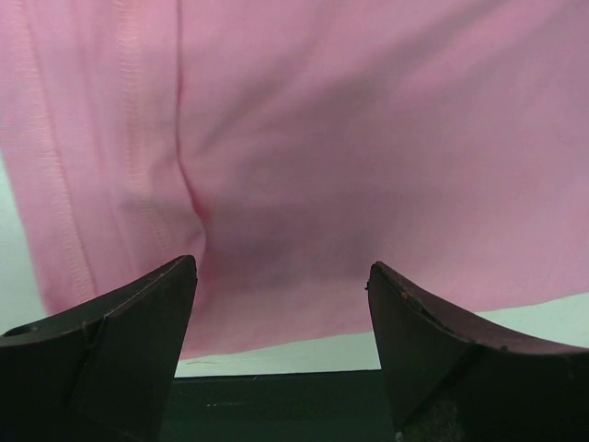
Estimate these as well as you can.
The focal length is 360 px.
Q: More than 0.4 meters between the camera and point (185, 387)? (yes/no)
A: No
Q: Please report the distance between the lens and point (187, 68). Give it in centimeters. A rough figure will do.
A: 14 centimeters.
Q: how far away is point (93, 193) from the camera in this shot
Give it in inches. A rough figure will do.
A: 6 inches, roughly.
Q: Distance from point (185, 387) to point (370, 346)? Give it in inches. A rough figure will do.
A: Roughly 4 inches.
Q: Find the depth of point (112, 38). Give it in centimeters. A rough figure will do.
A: I'd estimate 13 centimeters.
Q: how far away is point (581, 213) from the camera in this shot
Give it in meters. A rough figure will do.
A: That's 0.19 meters.
